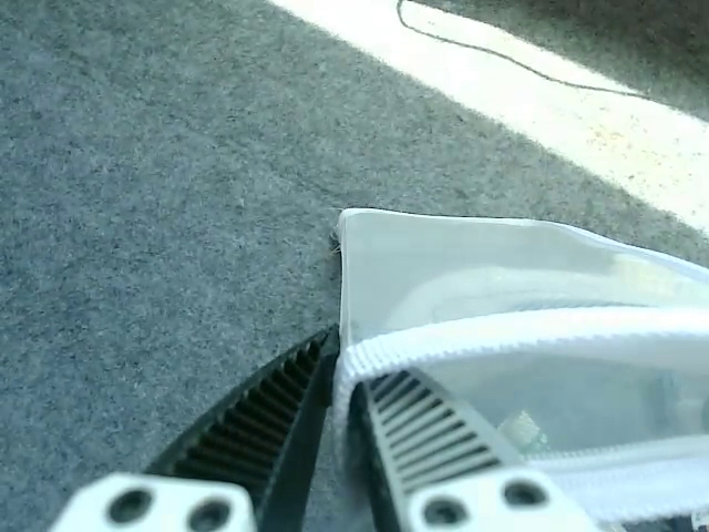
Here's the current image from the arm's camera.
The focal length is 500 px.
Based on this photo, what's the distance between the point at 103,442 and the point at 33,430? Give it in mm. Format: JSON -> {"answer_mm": 38}
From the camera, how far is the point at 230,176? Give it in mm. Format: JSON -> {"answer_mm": 313}
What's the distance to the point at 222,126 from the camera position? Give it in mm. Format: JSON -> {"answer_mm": 325}
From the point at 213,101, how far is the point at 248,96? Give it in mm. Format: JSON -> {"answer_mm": 23}
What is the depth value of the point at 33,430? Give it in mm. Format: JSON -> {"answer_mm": 265}
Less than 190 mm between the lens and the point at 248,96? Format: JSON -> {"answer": false}
